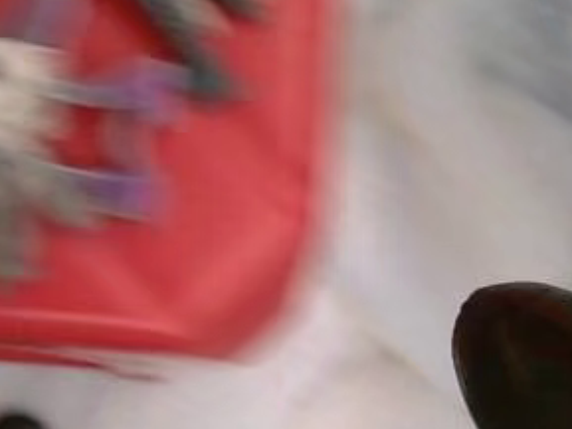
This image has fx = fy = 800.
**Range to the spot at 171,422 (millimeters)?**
624 mm.

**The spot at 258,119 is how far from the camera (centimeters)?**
21.7 cm.

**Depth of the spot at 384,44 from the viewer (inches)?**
31.7 in.

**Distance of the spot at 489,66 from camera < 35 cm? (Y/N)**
N.

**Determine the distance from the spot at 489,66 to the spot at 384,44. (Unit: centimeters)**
11.1 cm.

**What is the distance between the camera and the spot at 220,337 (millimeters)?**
213 mm.

